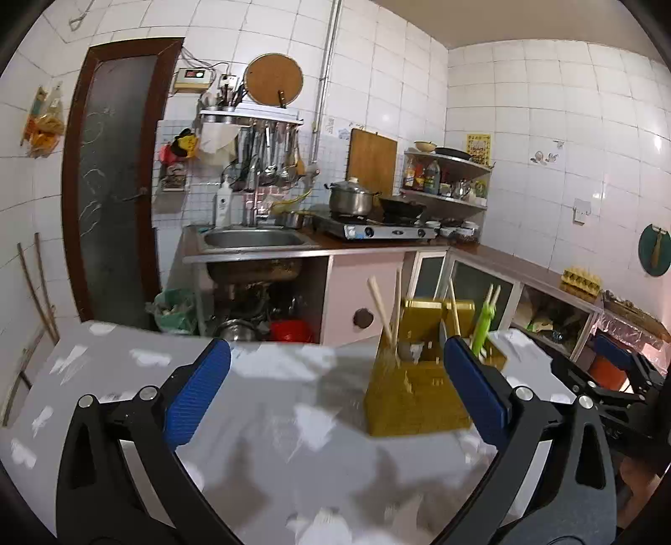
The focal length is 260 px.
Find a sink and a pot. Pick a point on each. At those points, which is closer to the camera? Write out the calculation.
Sink: at (256, 239), depth ≈ 115.2 cm
Pot: at (350, 199), depth ≈ 132.1 cm
Comparison: 115.2 < 132.1
Closer: sink
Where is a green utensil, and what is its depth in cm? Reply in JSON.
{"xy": [482, 323], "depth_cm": 30.2}
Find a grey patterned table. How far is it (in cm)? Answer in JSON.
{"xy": [269, 403], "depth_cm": 30.8}
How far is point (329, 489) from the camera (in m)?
0.198
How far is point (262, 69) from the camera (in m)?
1.131
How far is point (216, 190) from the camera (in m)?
1.286
